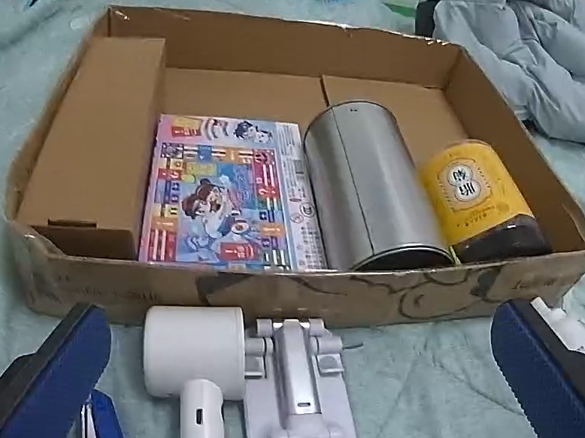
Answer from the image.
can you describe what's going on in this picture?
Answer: an open cardboard box sits on a pale bluish-green cloth, holding a smaller brown box, a colourful illustrated item, a silver cylinder and a yellow container with a dark end. in front of it are a white gadget with a rounded head and a white folding-looking device. two dark blue gripper fingers poke in from the sides.
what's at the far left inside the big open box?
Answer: a plain brown cardboard box
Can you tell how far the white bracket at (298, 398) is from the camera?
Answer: 25.8 cm.
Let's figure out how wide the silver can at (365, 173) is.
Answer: 8.0 cm.
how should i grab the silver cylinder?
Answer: grip it gently around its sides
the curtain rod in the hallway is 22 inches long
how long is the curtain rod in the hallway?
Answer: the curtain rod in the hallway is 22 inches long.
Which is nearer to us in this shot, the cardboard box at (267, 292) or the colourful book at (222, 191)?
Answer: The cardboard box.
